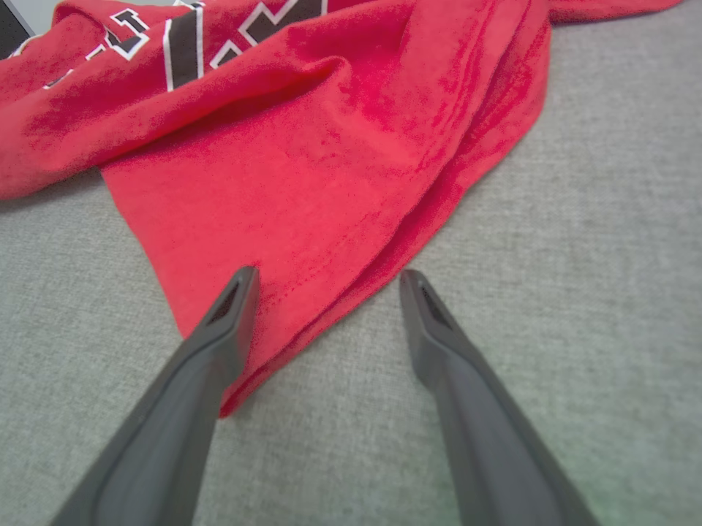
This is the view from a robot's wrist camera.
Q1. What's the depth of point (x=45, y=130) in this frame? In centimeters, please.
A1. 15.6 centimeters

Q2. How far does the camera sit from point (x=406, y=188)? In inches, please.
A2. 4.6 inches

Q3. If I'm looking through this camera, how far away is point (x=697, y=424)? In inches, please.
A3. 2.9 inches

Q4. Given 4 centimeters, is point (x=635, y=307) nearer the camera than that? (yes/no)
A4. No

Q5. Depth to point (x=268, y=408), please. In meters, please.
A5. 0.092 meters

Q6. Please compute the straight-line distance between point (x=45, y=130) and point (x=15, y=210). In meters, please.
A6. 0.043 meters

